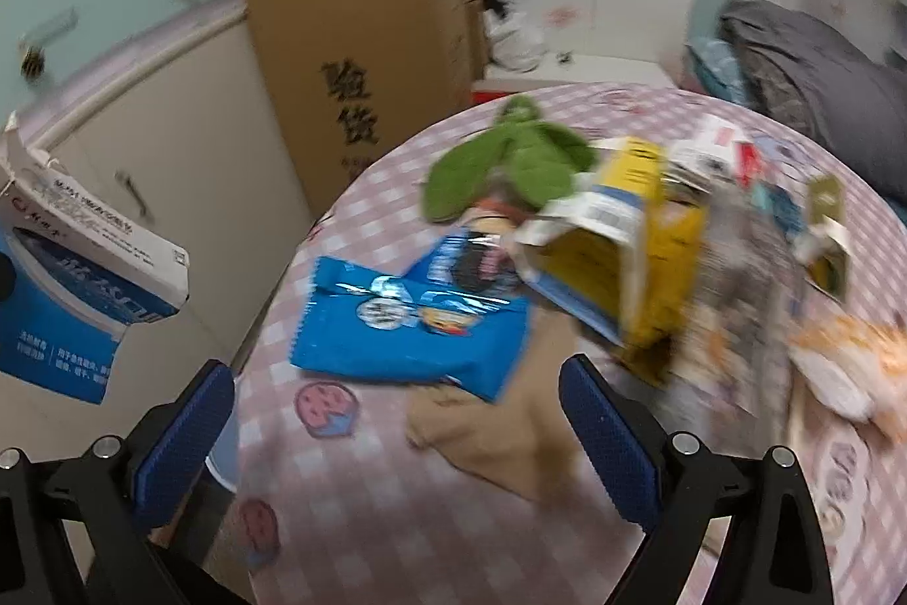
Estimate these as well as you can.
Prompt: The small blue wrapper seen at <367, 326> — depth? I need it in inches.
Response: about 6.6in

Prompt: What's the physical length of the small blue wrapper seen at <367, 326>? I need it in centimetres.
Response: about 9.3cm

